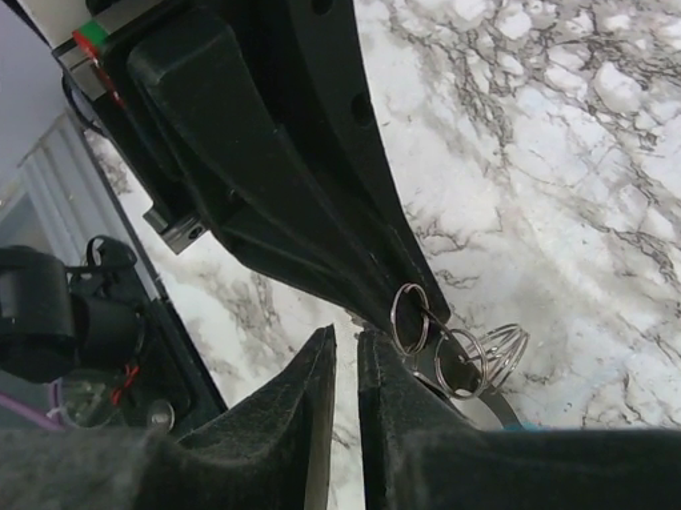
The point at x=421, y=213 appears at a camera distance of 378 mm.
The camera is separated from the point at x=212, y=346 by 442 mm.
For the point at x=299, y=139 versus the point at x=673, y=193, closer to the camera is the point at x=299, y=139.
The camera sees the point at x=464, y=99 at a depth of 383 mm.
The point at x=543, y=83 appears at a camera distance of 357 mm.
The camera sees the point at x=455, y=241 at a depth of 362 mm.
